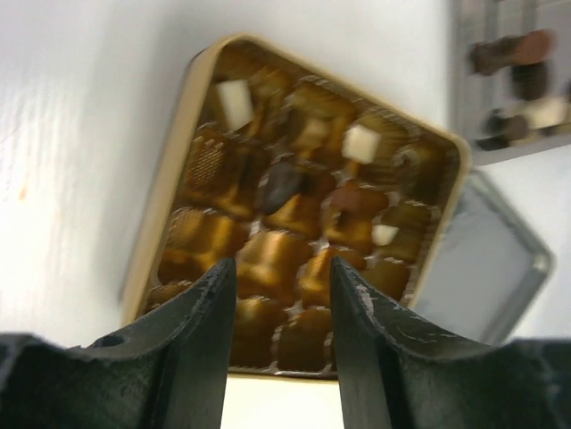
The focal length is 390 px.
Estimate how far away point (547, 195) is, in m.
0.384
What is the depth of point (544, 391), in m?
0.031
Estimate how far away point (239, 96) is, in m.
0.209
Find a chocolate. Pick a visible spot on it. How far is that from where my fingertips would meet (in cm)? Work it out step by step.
Where the fingertips would meet: pixel (281, 264), depth ≈ 14.9 cm
Chocolate: pixel (529, 76), depth ≈ 32.2 cm
Ahead = object depth - fingertip depth = 32.2 - 14.9 = 17.3 cm
Right of the fingertips ≈ 20.7 cm
Down from the fingertips ≈ -13.6 cm
Straight-line distance = √(ahead² + right² + down²) = √(17.3² + 20.7² + (-13.6)²) = 30.2 cm
